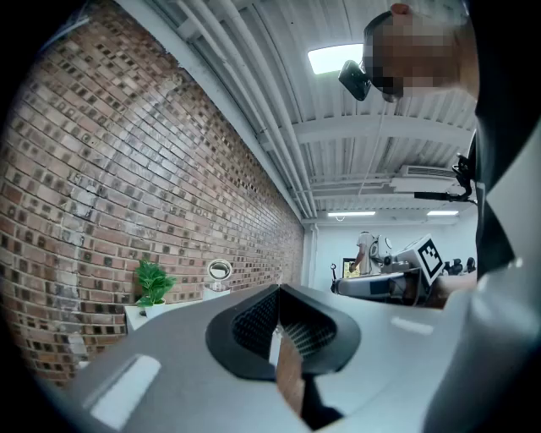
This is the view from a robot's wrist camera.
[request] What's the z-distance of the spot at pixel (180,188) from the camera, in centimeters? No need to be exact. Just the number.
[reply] 72
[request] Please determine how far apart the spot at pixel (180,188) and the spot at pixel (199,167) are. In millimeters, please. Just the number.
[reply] 238
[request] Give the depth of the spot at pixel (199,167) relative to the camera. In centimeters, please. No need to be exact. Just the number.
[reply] 85
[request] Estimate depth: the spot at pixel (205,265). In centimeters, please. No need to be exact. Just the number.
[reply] 88
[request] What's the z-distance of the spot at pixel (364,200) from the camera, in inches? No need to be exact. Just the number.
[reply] 121
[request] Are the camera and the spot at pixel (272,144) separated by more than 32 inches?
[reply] yes
